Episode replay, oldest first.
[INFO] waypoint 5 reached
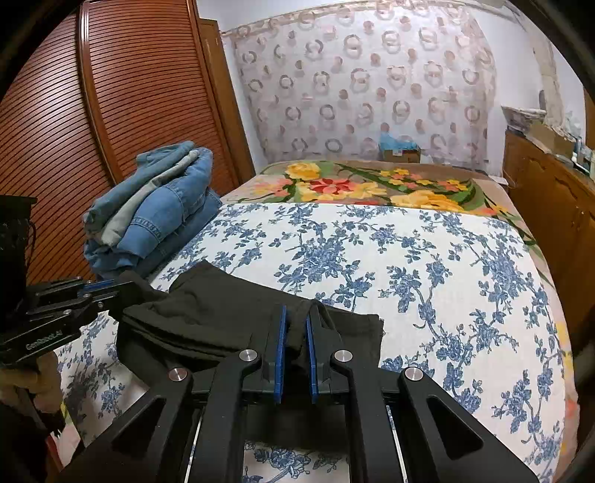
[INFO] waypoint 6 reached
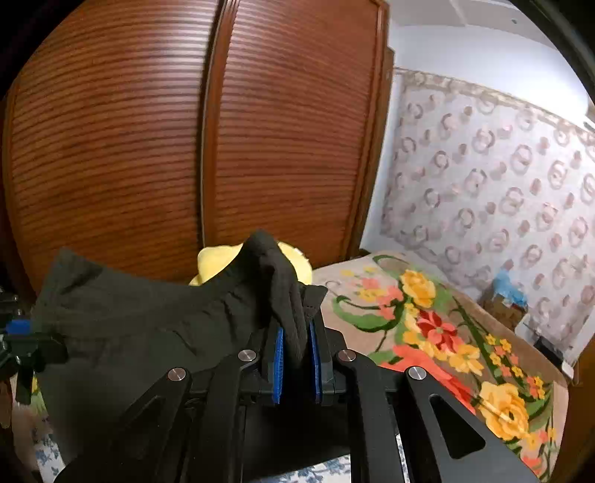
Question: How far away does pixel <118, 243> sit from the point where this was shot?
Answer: 63.2 centimeters

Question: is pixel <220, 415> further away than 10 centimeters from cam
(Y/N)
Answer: N

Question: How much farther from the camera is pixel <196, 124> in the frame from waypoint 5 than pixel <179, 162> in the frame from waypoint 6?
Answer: 42.2 centimeters

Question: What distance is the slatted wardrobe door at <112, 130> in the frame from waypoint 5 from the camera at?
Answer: 67.0 centimeters

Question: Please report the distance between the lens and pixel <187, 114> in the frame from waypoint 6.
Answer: 60.9 centimeters

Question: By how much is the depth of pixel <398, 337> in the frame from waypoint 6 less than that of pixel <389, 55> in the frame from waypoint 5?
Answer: 58.5 centimeters

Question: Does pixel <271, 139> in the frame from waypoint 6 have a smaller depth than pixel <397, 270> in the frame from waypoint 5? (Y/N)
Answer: N

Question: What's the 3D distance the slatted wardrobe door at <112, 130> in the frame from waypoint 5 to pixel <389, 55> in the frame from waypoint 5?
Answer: 177.6 centimeters

